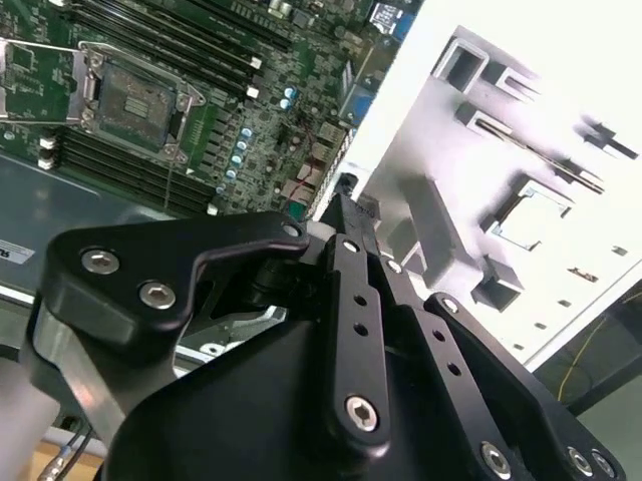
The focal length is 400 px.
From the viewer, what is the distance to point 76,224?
12.78 inches

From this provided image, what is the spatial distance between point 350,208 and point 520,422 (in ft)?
0.306

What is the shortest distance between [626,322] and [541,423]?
68.69 inches

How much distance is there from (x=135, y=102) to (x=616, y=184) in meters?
0.440

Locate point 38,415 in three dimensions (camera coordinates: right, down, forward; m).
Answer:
(-0.281, 0.178, 0.392)

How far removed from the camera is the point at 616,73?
31.8 centimetres

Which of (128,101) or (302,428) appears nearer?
(302,428)

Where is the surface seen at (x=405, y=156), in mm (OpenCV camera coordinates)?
(78, -73, 359)

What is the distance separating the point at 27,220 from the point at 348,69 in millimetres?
269

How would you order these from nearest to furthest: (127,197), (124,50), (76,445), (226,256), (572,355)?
1. (226,256)
2. (124,50)
3. (127,197)
4. (76,445)
5. (572,355)

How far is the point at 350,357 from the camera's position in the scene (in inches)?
2.97

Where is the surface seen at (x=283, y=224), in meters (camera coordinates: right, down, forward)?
(-0.011, -0.004, 0.117)

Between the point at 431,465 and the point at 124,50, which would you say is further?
the point at 124,50

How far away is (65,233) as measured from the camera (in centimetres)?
7.6

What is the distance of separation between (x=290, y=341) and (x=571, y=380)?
80.35 inches

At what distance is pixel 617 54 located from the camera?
0.310m

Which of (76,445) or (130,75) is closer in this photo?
(130,75)

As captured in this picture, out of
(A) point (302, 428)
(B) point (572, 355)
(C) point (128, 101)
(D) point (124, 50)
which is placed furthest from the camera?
(B) point (572, 355)

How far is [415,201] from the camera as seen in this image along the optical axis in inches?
14.27

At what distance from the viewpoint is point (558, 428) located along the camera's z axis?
0.276ft

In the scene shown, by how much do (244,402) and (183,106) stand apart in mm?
311

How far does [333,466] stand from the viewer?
2.41 inches

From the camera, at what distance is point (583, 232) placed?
0.401 metres
